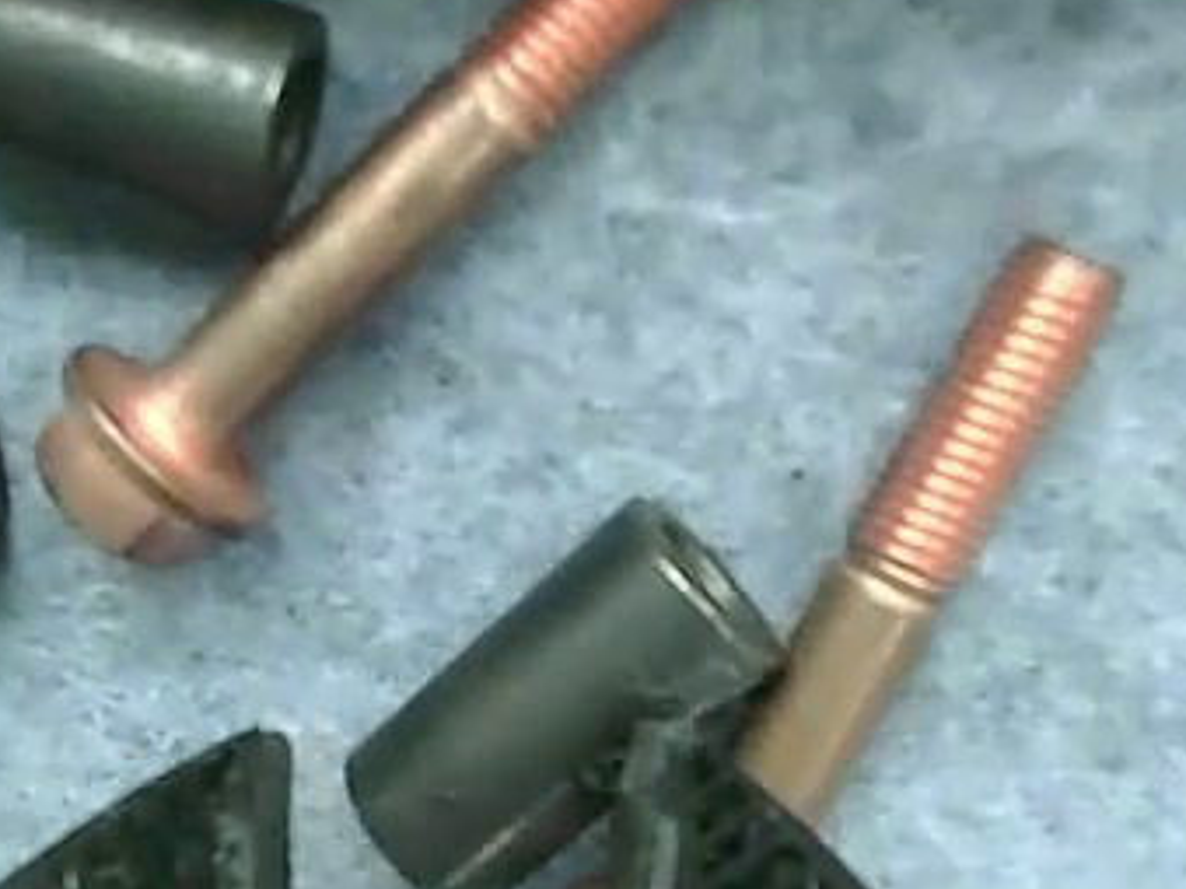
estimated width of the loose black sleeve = 0.6 inches
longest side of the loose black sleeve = 1.4 inches
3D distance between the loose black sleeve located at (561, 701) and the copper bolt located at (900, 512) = 1.2 inches
